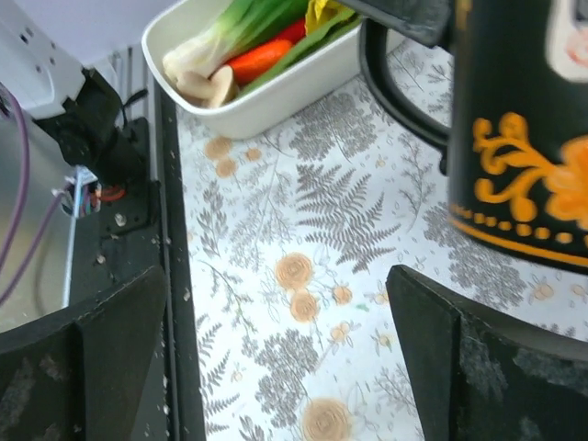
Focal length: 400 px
### Depth order question: does point [436, 415] come after point [50, 348] going away from the camera? True or false?
true

### Compared with point [479, 131], is point [341, 63] farther from the camera? True or false?
true

### How far from the camera would you say point [283, 91] is in inches? Round it. Leave out the unit.
18

